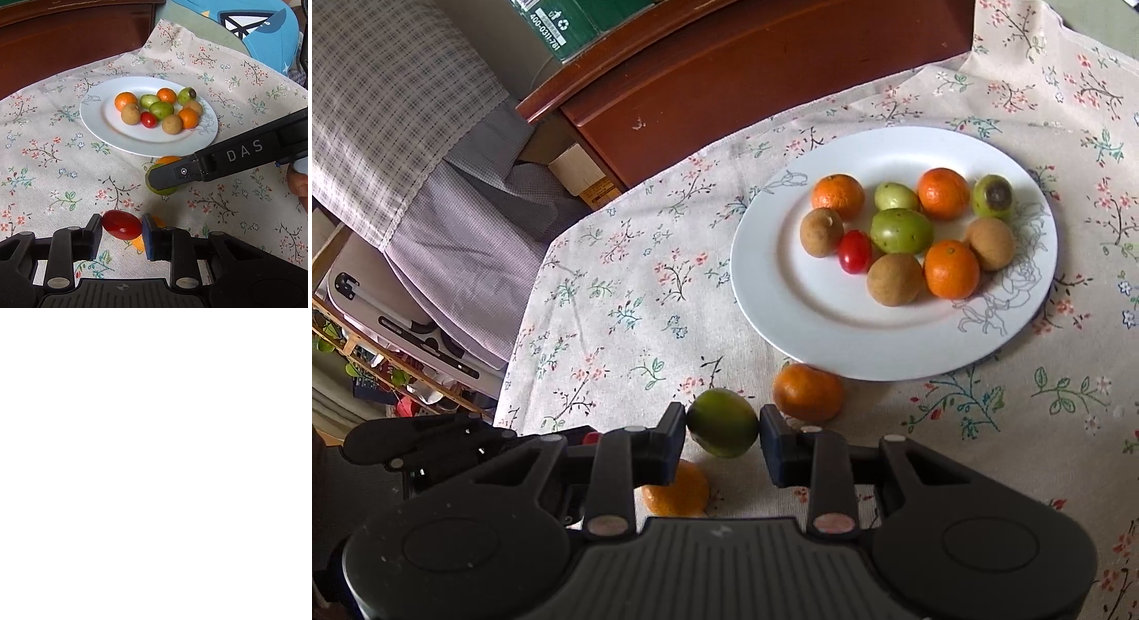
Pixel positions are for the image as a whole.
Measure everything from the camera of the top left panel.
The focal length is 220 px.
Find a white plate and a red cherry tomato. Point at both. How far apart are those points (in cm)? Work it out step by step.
White plate: pixel (93, 116), depth ≈ 29.7 cm
Red cherry tomato: pixel (121, 224), depth ≈ 14.4 cm
Difference across the image ≈ 11.6 cm
Depth difference = 29.7 - 14.4 = 15.3 cm
Total distance = sqrt(difference across the image^2 + depth difference^2) = sqrt(11.6^2 + 15.3^2) = 19.2 cm
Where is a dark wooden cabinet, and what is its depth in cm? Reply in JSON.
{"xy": [46, 48], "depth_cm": 32.9}
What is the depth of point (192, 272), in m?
0.066
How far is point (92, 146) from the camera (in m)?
0.276
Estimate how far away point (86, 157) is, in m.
0.264
